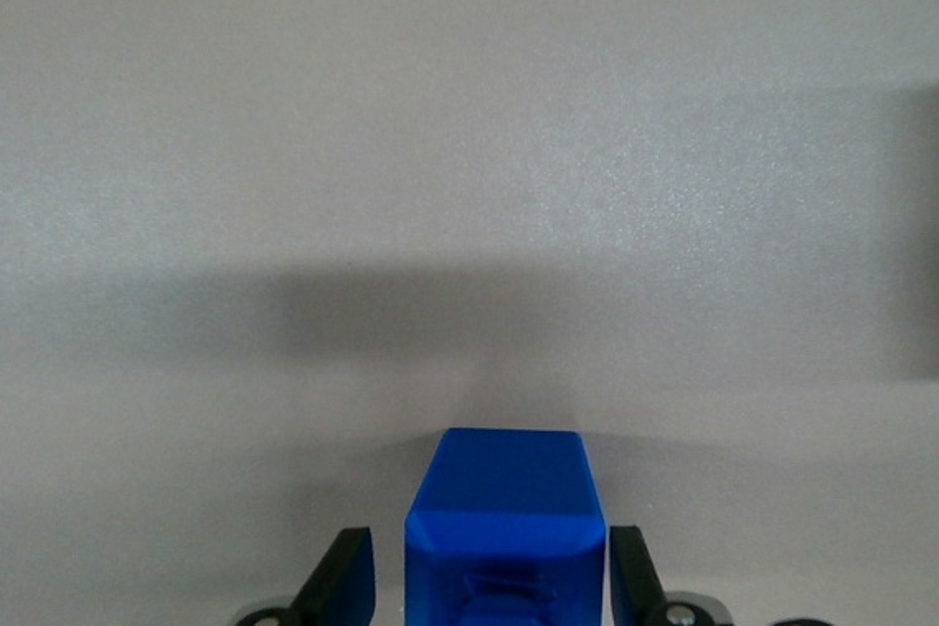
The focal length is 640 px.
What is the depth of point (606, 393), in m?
0.20
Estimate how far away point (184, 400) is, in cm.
20.4
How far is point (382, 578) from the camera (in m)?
0.21
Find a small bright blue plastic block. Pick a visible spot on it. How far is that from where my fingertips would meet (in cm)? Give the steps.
Where the fingertips would meet: at (495, 540), depth ≈ 15.5 cm
Small bright blue plastic block: at (504, 531), depth ≈ 14.0 cm
Ahead = object depth - fingertip depth = 14.0 - 15.5 = -1.5 cm
Right of the fingertips ≈ 0.3 cm
Down from the fingertips ≈ -0.7 cm
Distance = √(ahead² + right² + down²) = √((-1.5)² + 0.3² + (-0.7)²) = 1.7 cm
